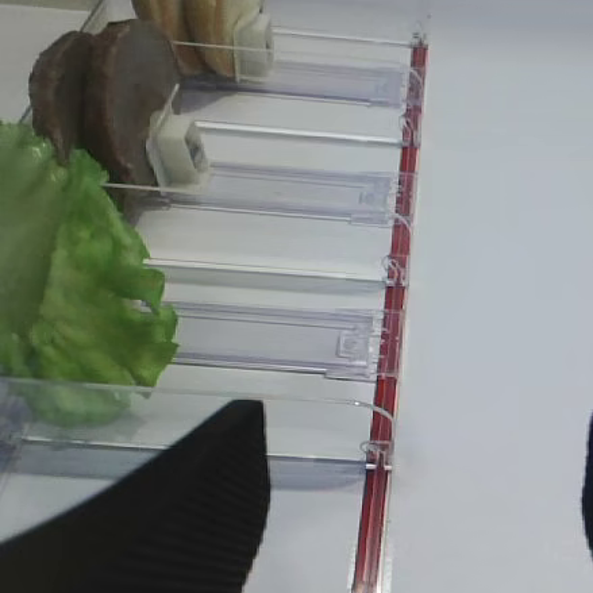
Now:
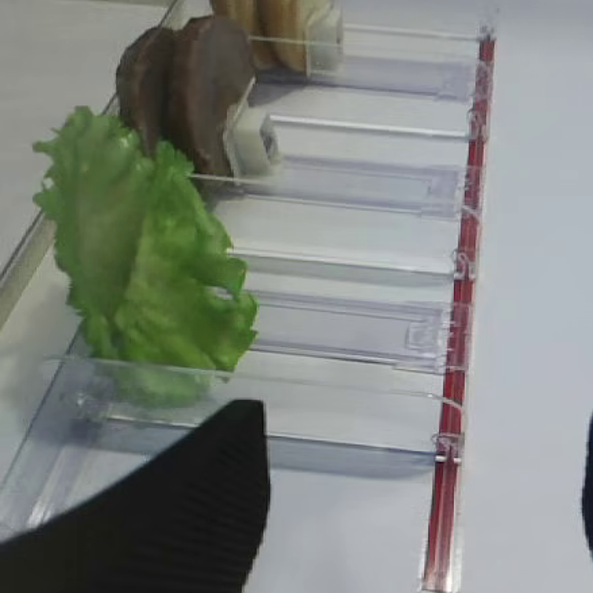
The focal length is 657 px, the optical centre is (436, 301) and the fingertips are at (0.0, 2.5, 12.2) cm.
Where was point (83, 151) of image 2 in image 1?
out of view
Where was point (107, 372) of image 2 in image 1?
[21, 391]
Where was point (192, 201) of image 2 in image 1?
[107, 212]
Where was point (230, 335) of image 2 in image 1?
[150, 349]
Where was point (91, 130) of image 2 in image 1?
[3, 139]
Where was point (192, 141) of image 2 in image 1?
[112, 149]
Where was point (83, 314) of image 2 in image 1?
out of view
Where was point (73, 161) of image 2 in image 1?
out of view
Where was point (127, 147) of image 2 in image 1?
[40, 157]
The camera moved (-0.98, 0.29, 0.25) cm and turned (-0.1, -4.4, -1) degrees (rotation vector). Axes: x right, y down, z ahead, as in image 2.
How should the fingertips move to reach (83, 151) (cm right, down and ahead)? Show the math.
Same point in image 1: out of view, so can't triangulate
Depth by eye ≈ 25.8 cm
Right of the camera ≈ -13.7 cm
Down from the camera ≈ -5.8 cm
From the fingertips = (right, down, depth) − fingertips = (-13.7, -5.8, 25.8) − (0.0, 2.5, 12.2) = (-13.7, -8.3, 13.6) cm
If I closed now, would that point be between the fingertips? no
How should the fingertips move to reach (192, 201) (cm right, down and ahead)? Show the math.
Same point in image 1: (107, 212)
Lens distortion: small
Without the rotation = (107, 212) rotated by (0.1, 4.4, 1) degrees = (169, 209)
Shift in x = 169 − 192 = -23 px
Pixels from centre = 169 − 436 = -267 px
Depth = (focal length × move right − pixels from centre × move ahead) / shift = (657 × (-0.98) − (-267) × 0.25) / (-23) = (-643.86 − (-66.75)) / (-23) = -577.11 / (-23) = 25.1 cm
Right of the camera = (x − centre x) × depth / focal length = (192 − 436) × 25.1 / 657 = -9.3 cm
Down from the camera = (y − centre y) × depth / focal length = (201 − 301) × 25.1 / 657 = -3.8 cm
From the fingertips = (right, down, depth) − fingertips = (-9.3, -3.8, 25.1) − (0.0, 2.5, 12.2) = (-9.3, -6.3, 12.9) cm
If I closed now, would that point be between the fingertips? no
